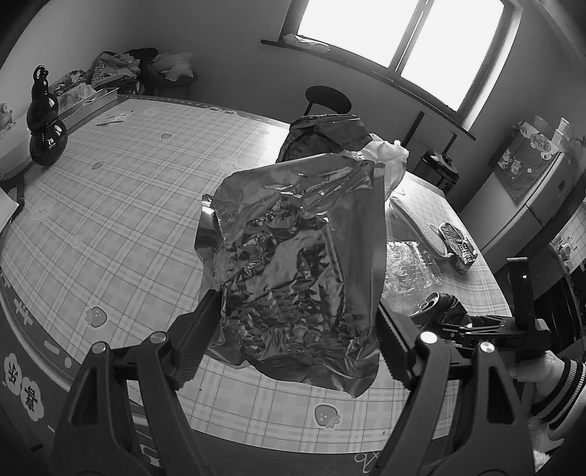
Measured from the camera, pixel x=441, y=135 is 121 centimetres away.
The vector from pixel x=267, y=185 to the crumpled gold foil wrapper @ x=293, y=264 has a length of 4 centimetres.
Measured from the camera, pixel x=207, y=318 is 9 centimetres away.
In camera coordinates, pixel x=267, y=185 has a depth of 10 centimetres.
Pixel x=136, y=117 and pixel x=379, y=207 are 62 centimetres apart.
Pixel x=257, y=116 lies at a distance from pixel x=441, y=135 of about 137 centimetres.
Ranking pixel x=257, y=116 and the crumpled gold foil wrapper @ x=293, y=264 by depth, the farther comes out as pixel x=257, y=116.
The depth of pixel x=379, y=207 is 9 centimetres.
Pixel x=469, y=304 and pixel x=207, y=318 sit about 44 centimetres from each other.
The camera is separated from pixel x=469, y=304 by 32 centimetres.
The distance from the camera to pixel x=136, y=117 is 42 centimetres.
